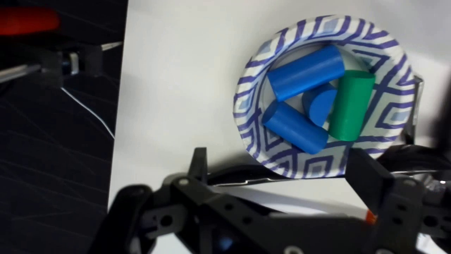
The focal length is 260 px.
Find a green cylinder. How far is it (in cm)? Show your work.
Position in the image: (352, 105)
Edges: (341, 139), (359, 70)
Span in pixels = √((359 - 341)² + (139 - 70)²) = 71 px
Physical span ≈ 6.5 cm
Depth = focal length · physical span / span in pixels = 260 · 6.5 / 71 = 23.8 cm
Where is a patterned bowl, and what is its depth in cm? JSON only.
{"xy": [394, 114], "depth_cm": 22.9}
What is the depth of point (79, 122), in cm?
109.0
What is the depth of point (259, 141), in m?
0.238
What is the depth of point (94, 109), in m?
1.060
